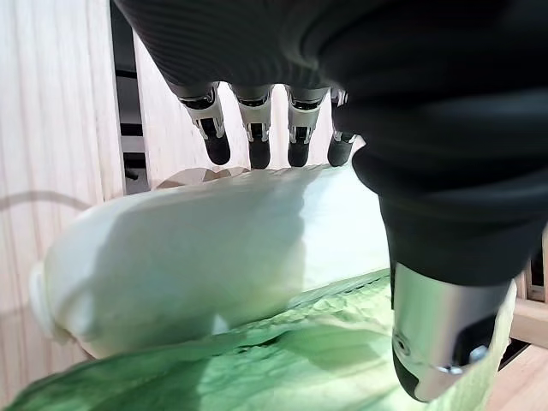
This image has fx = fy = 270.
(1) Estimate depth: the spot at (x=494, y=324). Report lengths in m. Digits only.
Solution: 0.064
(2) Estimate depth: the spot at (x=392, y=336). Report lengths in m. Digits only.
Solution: 0.084
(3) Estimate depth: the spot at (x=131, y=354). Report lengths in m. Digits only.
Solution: 0.091
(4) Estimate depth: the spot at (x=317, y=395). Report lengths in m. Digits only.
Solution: 0.088
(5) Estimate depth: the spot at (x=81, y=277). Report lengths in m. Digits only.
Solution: 0.098
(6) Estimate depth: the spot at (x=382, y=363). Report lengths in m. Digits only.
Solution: 0.097
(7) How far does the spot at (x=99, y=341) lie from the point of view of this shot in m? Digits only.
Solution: 0.095
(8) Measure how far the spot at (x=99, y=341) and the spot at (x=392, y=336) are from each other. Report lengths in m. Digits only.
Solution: 0.099
